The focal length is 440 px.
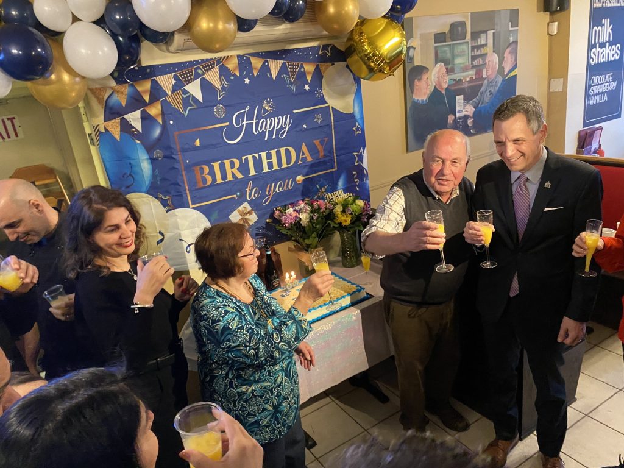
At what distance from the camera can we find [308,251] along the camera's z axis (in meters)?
2.95

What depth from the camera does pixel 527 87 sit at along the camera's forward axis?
5.02 m

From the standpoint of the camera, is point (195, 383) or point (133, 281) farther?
point (195, 383)

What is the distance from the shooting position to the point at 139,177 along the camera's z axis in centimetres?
244

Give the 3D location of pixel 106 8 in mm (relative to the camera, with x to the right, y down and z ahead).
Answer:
(-911, -1003, 1953)

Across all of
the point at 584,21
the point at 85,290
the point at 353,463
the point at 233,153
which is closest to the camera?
the point at 353,463

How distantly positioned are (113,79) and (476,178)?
192 centimetres

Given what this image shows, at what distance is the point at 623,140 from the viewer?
6.09 metres

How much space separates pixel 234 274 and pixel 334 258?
162 cm

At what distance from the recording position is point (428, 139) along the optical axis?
2211 mm

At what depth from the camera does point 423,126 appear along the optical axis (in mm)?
4098

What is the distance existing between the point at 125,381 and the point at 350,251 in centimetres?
211

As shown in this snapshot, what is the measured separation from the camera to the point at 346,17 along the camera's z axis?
2.45 meters

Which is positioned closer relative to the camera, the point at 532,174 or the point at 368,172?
the point at 532,174

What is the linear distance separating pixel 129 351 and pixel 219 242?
22.5 inches

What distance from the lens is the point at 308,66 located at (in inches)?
111

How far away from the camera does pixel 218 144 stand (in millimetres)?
2607

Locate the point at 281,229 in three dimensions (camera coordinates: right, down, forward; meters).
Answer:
(-0.20, -0.03, 2.89)

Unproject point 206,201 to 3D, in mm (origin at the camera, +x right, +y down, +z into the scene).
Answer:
(-635, -196, 2643)

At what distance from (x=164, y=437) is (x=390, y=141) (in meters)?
3.05

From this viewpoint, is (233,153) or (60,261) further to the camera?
(233,153)

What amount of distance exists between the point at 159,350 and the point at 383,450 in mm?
1398

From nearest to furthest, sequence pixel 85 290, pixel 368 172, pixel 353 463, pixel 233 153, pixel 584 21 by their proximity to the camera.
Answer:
pixel 353 463, pixel 85 290, pixel 233 153, pixel 368 172, pixel 584 21
